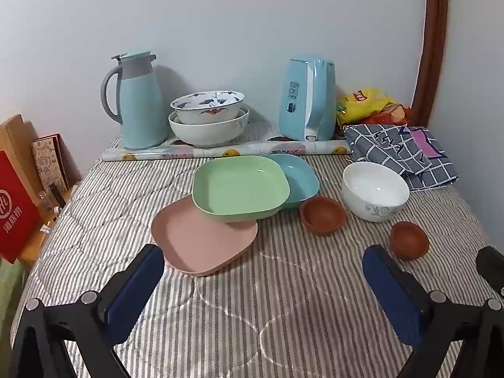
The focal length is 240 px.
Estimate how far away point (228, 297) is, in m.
0.27
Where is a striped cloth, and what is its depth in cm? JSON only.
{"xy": [290, 326], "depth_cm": 24.0}
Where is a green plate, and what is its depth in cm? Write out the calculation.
Location: (238, 188)
Opposite edges: (192, 192), (288, 184)
Size in pixels = sqrt((288 - 192)^2 + (192 - 184)^2) = 96 px
Actual size: about 14.6 cm
Distance = focal length * actual size / size in pixels = 240 * 14.6 / 96 = 36.5 cm
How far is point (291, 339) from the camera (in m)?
0.23
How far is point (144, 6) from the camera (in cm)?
45.4
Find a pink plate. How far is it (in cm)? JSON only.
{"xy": [195, 244], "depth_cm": 33.3}
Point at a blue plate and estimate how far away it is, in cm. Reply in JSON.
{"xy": [302, 181], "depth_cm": 44.6}
